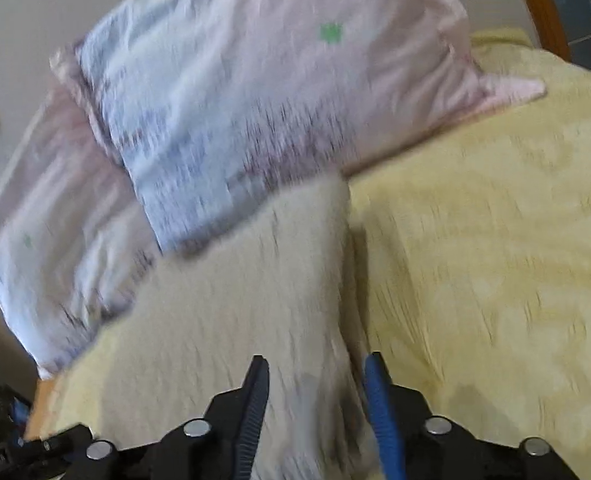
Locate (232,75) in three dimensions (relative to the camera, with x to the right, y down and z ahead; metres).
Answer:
(-0.060, -0.156, 0.286)

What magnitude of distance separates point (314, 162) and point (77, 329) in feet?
1.58

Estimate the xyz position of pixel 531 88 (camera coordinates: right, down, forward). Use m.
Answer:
(0.229, -0.161, 0.250)

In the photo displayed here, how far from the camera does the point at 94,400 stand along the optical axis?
0.34 metres

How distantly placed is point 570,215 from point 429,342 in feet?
0.39

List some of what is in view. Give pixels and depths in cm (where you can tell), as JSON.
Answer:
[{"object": "garment", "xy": [253, 318]}, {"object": "bedspread", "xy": [562, 306], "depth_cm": 12.2}]

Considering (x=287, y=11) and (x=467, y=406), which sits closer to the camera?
(x=467, y=406)

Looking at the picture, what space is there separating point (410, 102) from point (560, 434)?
274 mm

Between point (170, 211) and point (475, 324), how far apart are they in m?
0.33

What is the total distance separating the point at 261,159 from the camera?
12.34 inches

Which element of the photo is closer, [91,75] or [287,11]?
[287,11]

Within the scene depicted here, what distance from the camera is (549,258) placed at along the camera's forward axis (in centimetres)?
14.4

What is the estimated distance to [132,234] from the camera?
422 millimetres

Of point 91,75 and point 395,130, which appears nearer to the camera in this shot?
point 395,130

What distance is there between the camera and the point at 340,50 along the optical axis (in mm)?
260

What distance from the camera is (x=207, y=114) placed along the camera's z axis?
12.04 inches

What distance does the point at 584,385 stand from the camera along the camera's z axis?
0.300 ft

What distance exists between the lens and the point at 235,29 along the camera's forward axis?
0.896 feet
